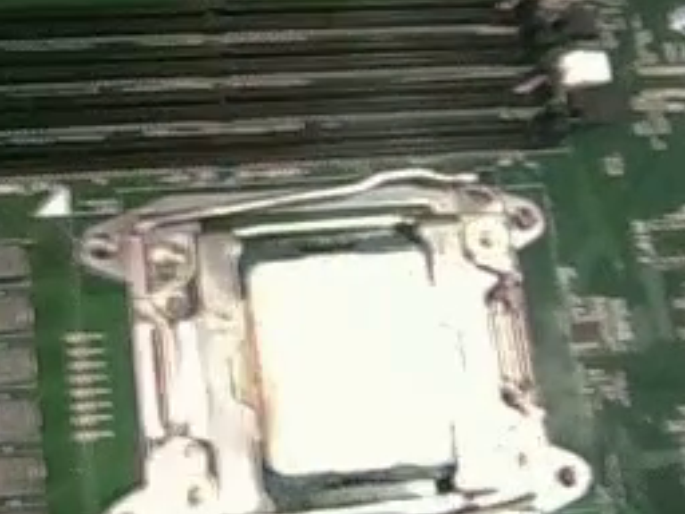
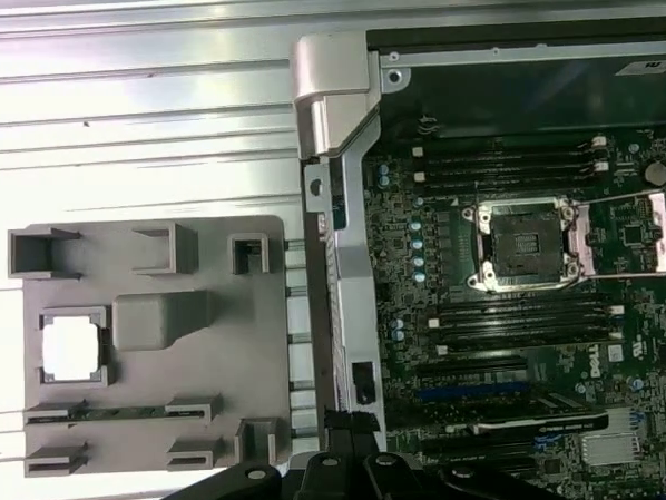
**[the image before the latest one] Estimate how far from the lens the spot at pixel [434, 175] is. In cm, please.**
24.0

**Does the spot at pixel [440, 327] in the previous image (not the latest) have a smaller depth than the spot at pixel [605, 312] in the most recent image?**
Yes.

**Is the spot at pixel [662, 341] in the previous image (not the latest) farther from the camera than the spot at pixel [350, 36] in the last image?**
Yes.

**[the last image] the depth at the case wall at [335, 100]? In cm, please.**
21.6

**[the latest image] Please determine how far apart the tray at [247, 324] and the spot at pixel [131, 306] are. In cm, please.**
14.7

